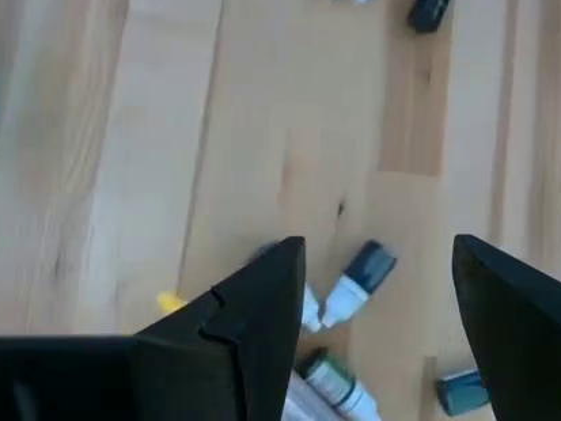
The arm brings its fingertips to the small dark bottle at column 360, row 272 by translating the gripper 0 in to the left, 2 in down and 4 in forward.
